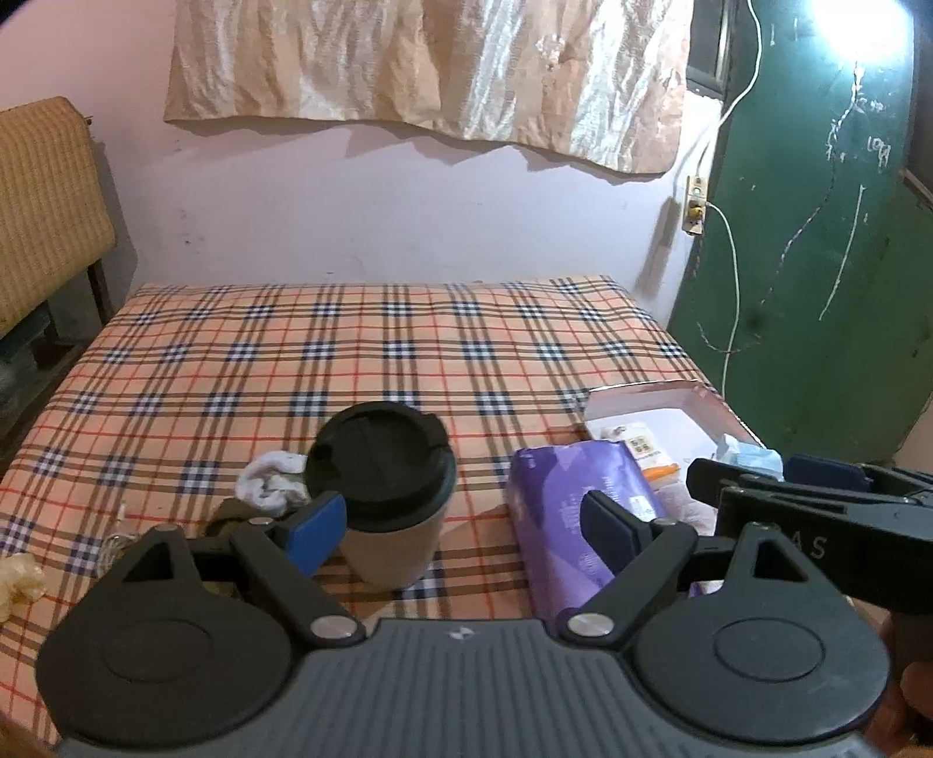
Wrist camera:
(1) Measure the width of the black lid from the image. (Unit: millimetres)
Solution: 85 mm
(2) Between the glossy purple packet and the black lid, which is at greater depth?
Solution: the glossy purple packet
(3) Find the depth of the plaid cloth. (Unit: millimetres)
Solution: 432 mm
